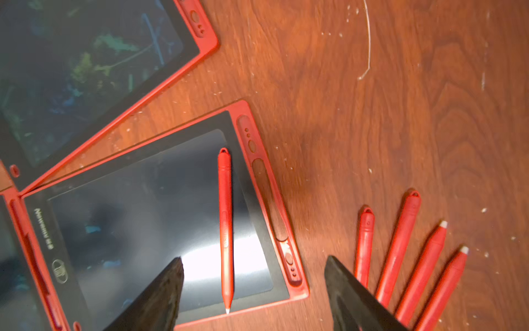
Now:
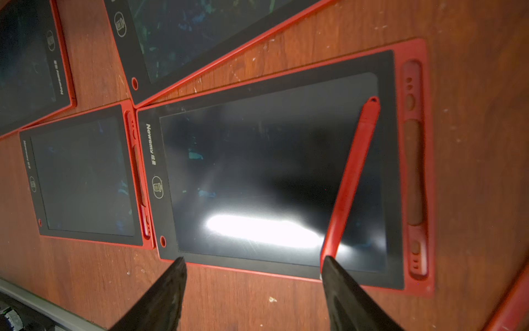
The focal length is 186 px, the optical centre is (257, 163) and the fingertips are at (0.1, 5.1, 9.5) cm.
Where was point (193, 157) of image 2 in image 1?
[90, 231]
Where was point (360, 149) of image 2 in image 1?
[225, 192]
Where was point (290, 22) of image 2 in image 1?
[150, 96]
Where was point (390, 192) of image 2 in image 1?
[258, 220]
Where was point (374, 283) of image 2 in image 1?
[269, 300]
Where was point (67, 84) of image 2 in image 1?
out of view
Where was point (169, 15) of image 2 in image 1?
[38, 101]
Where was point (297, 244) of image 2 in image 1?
[202, 286]
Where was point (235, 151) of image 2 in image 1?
[129, 216]
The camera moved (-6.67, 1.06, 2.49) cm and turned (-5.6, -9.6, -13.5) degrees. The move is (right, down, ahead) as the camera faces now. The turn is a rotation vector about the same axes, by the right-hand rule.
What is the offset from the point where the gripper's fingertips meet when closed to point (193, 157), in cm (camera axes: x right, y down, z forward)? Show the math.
In image 1: (90, 231)
Lens distortion: small
Corrected for the turn = (90, 231) rotated by (5.6, 9.6, 13.5) degrees = (134, 173)
Shift in x = 134 - 193 = -59 px
Pixels from centre = 134 - 257 = -123 px
Depth = (focal length × move right - pixels from centre × move ahead) / shift = (186 × (-6.67) - (-123) × 2.49) / (-59) = (-1240.62 - (-306.27)) / (-59) = -934.35 / (-59) = 15.8 cm
Right of the camera = (x - centre x) × depth / focal length = (193 - 257) × 15.8 / 186 = -5.4 cm
Down from the camera = (y - centre y) × depth / focal length = (157 - 163) × 15.8 / 186 = -0.5 cm
From the fingertips = (right, down, depth) - fingertips = (-5.4, -0.5, 15.8) - (0.1, 5.1, 9.5) = (-5.5, -5.6, 6.3) cm
Between the fingers? no
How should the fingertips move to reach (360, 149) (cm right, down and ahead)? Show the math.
In image 1: (225, 192)
Lens distortion: small
Corrected for the turn = (225, 192) rotated by (5.6, 9.6, 13.5) degrees = (253, 169)
Shift in x = 253 - 360 = -107 px
Pixels from centre = 253 - 257 = -4 px
Depth = (focal length × move right - pixels from centre × move ahead) / shift = (186 × (-6.67) - (-4) × 2.49) / (-107) = (-1240.62 - (-9.96)) / (-107) = -1230.66 / (-107) = 11.5 cm
Right of the camera = (x - centre x) × depth / focal length = (360 - 257) × 11.5 / 186 = 6.4 cm
Down from the camera = (y - centre y) × depth / focal length = (149 - 163) × 11.5 / 186 = -0.9 cm
From the fingertips = (right, down, depth) - fingertips = (6.4, -0.9, 11.5) - (0.1, 5.1, 9.5) = (6.3, -6.0, 2.0) cm
Between the fingers? no
